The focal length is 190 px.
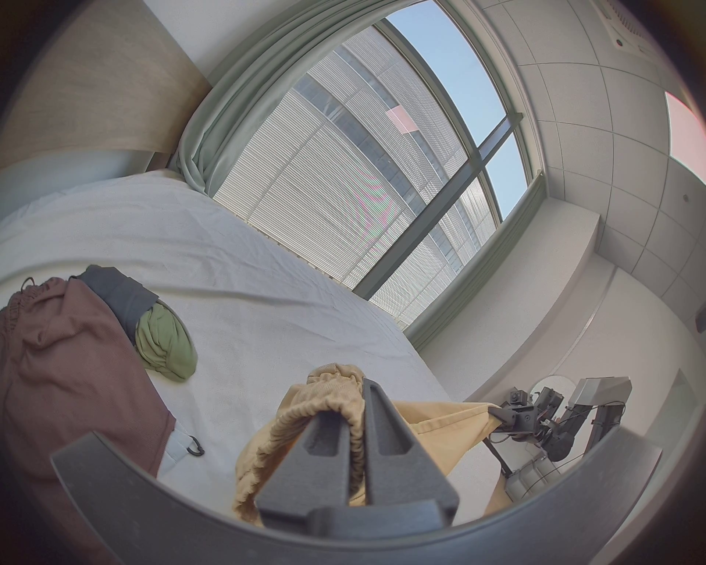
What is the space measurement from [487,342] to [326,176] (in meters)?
2.111

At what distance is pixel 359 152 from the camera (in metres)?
1.107

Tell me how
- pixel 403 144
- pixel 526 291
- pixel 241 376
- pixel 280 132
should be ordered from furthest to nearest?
pixel 526 291
pixel 403 144
pixel 280 132
pixel 241 376

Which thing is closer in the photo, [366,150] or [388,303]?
[366,150]

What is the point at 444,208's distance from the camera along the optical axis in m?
1.420

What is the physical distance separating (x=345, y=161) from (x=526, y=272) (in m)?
2.189

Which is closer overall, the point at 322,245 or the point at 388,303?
the point at 322,245

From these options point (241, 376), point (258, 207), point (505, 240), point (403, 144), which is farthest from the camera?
point (505, 240)

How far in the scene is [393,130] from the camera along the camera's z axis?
1.096 meters

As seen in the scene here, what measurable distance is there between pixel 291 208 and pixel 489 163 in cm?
186.8

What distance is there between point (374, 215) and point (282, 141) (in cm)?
80.2

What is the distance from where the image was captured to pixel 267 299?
574 mm

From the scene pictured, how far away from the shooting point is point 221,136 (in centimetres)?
66.9

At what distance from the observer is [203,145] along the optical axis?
0.645 metres

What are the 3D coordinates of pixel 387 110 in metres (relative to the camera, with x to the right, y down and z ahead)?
(0.242, -1.164, 1.004)

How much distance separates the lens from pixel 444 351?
6.338 ft

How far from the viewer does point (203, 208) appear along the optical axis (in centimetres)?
68.9

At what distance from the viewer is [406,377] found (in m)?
0.848

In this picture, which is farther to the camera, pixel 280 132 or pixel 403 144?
pixel 403 144

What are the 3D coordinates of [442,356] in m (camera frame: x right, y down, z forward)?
(1.004, 0.817, 1.915)

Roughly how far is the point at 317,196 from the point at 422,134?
94.9cm

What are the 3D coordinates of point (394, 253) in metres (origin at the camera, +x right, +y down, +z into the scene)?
(0.352, -0.239, 1.551)

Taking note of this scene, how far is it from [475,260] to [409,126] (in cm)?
140.7
